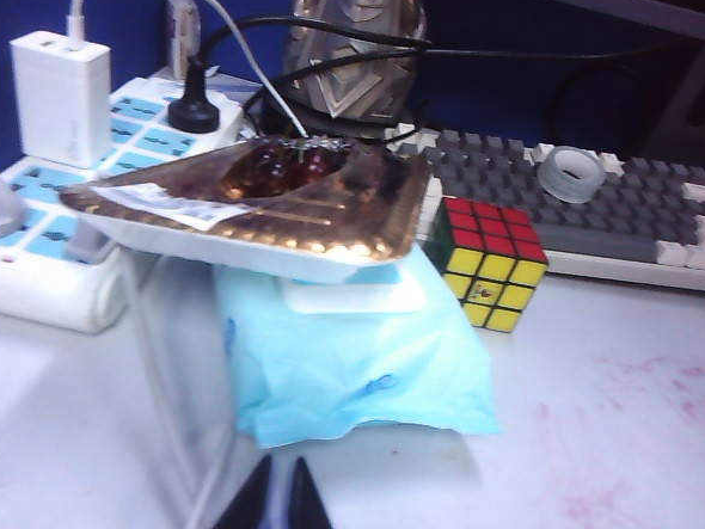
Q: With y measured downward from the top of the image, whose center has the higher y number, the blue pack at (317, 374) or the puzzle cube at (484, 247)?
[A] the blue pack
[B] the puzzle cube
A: A
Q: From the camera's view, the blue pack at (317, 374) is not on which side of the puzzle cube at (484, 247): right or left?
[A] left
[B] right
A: B
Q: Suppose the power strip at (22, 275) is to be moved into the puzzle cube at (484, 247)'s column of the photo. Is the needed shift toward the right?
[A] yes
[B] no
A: A
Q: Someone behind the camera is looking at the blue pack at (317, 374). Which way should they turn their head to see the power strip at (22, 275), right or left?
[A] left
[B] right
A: A
